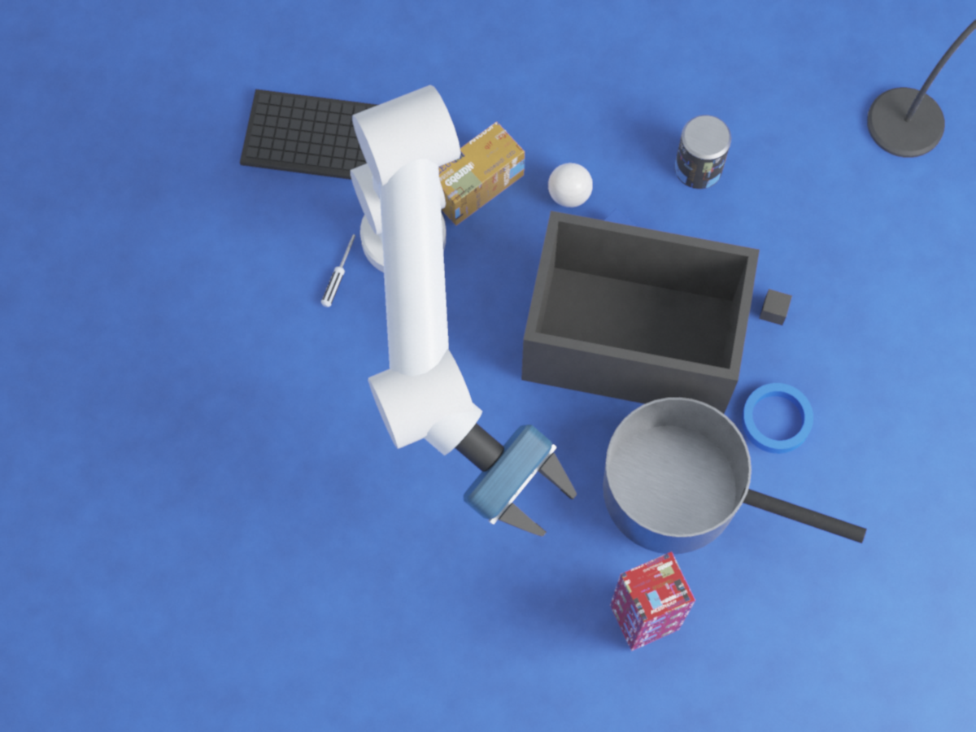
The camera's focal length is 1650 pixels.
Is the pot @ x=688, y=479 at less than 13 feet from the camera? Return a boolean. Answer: true
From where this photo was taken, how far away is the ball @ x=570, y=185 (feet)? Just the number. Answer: 8.1
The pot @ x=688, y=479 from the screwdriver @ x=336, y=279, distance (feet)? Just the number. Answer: 2.0
